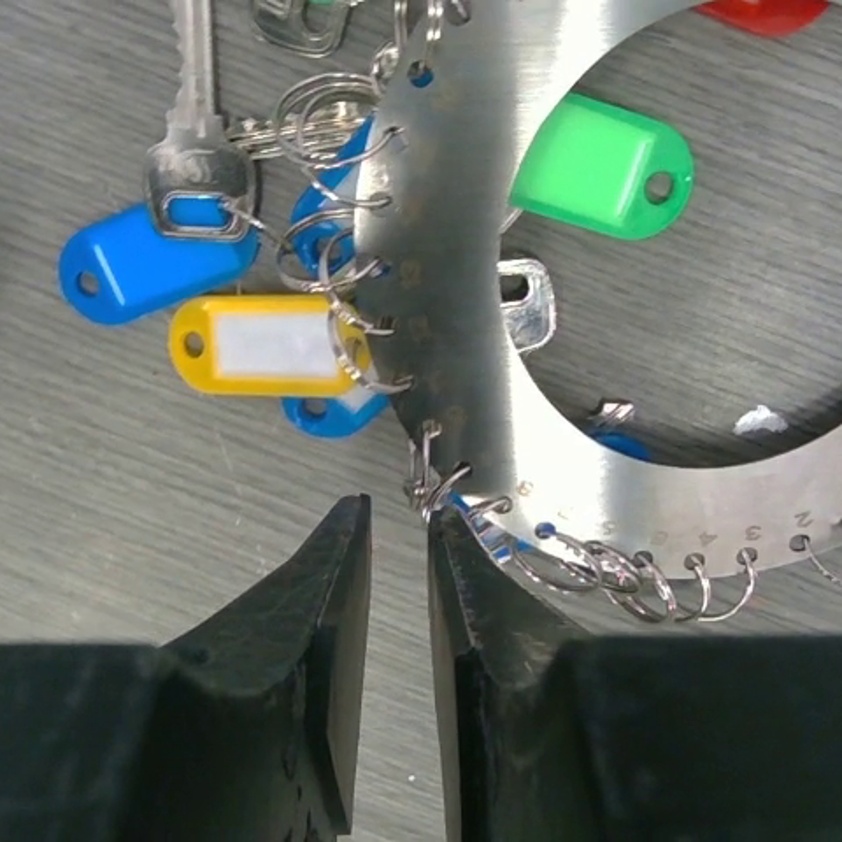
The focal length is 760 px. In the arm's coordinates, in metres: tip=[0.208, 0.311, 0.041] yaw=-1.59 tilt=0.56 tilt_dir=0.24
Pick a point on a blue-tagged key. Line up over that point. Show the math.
Blue-tagged key: pixel (134, 271)
Spot straight below the gripper: (418, 466)
Error right in the picture ~ -0.061 m
Error up in the picture ~ 0.045 m
Picture right, in the arm's axes = (cos(yaw), sin(yaw)) = (cos(-1.59), sin(-1.59)) = (-0.019, -1.000)
Picture up, in the arm's axes = (-sin(yaw), cos(yaw)) = (1.000, -0.019)
Move = error right * picture right + error up * picture up = -0.061 * (-0.019, -1.000) + 0.045 * (1.000, -0.019) = (0.046, 0.060) m
Goal = tip + move = (0.208, 0.311) + (0.046, 0.060) = (0.254, 0.371) m
Distance to move = sqrt(0.046**2 + 0.060**2) = 0.076 m
Lined up to begin with (within 0.02 m)? 0.076 >= 0.02, so no
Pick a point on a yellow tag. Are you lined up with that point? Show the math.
Yellow tag: pixel (248, 341)
Spot straight below the gripper: (418, 466)
Error right in the picture ~ -0.036 m
Error up in the picture ~ 0.031 m
Picture right, in the arm's axes = (cos(yaw), sin(yaw)) = (cos(-1.59), sin(-1.59)) = (-0.019, -1.000)
Picture up, in the arm's axes = (-sin(yaw), cos(yaw)) = (1.000, -0.019)
Move = error right * picture right + error up * picture up = -0.036 * (-0.019, -1.000) + 0.031 * (1.000, -0.019) = (0.032, 0.035) m
Goal = tip + move = (0.208, 0.311) + (0.032, 0.035) = (0.240, 0.346) m
Distance to move = sqrt(0.032**2 + 0.035**2) = 0.047 m
Lined up (within 0.02 m)? 0.047 >= 0.02, so no
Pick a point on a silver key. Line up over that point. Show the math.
Silver key: pixel (200, 167)
Spot straight below the gripper: (418, 466)
Error right in the picture ~ -0.044 m
Error up in the picture ~ 0.066 m
Picture right, in the arm's axes = (cos(yaw), sin(yaw)) = (cos(-1.59), sin(-1.59)) = (-0.019, -1.000)
Picture up, in the arm's axes = (-sin(yaw), cos(yaw)) = (1.000, -0.019)
Move = error right * picture right + error up * picture up = -0.044 * (-0.019, -1.000) + 0.066 * (1.000, -0.019) = (0.067, 0.043) m
Goal = tip + move = (0.208, 0.311) + (0.067, 0.043) = (0.275, 0.354) m
Distance to move = sqrt(0.067**2 + 0.043**2) = 0.080 m
Lined up to begin with (within 0.02 m)? 0.080 >= 0.02, so no
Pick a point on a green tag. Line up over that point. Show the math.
Green tag: pixel (604, 179)
Spot straight below the gripper: (418, 466)
Error right in the picture ~ 0.036 m
Error up in the picture ~ 0.064 m
Picture right, in the arm's axes = (cos(yaw), sin(yaw)) = (cos(-1.59), sin(-1.59)) = (-0.019, -1.000)
Picture up, in the arm's axes = (-sin(yaw), cos(yaw)) = (1.000, -0.019)
Move = error right * picture right + error up * picture up = 0.036 * (-0.019, -1.000) + 0.064 * (1.000, -0.019) = (0.063, -0.037) m
Goal = tip + move = (0.208, 0.311) + (0.063, -0.037) = (0.271, 0.274) m
Distance to move = sqrt(0.063**2 + (-0.037)**2) = 0.073 m
Lined up to begin with (within 0.02 m)? 0.073 >= 0.02, so no
